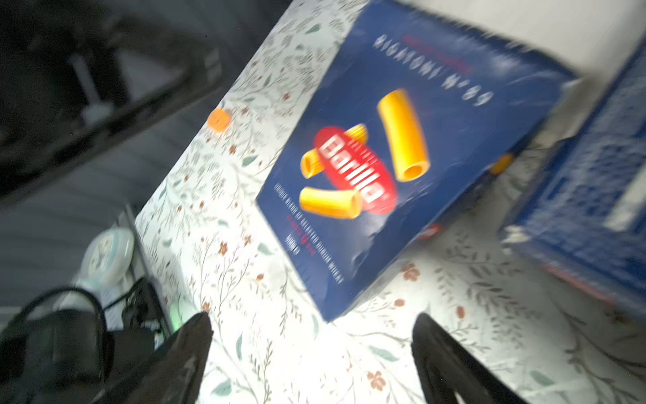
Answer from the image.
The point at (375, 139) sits 15.4 cm from the camera.
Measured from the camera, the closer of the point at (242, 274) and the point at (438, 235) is the point at (438, 235).
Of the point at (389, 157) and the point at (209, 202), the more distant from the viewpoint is the point at (209, 202).
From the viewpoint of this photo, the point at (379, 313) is 22.1 cm away.
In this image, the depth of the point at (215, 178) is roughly 39.6 cm.
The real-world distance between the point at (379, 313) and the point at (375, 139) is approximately 15.8 cm.
